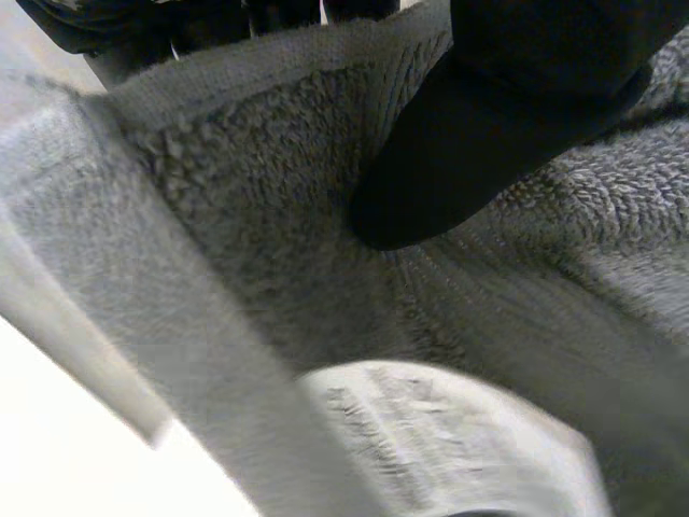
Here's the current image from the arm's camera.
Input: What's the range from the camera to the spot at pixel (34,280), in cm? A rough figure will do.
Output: 56 centimeters
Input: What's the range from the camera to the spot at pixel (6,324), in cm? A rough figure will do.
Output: 55 centimeters
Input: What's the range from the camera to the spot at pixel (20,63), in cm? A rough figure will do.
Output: 49 centimeters
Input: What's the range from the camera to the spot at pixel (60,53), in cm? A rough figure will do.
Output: 50 centimeters
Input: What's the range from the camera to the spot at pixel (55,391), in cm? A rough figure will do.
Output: 54 centimeters
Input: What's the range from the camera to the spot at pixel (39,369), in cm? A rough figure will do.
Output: 54 centimeters
